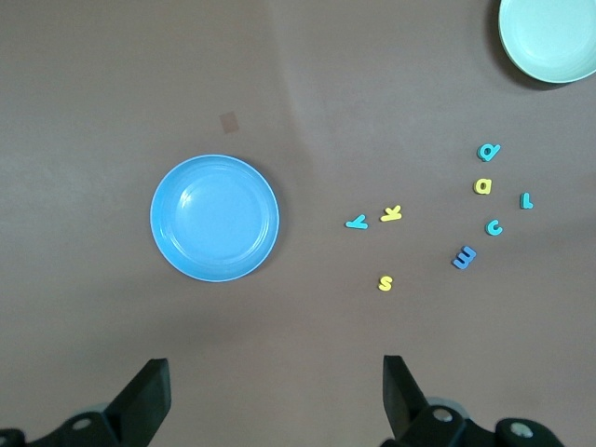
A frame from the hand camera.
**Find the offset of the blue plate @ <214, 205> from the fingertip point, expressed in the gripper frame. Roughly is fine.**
left by 128 millimeters, then up by 61 millimeters, then forward by 418 millimeters

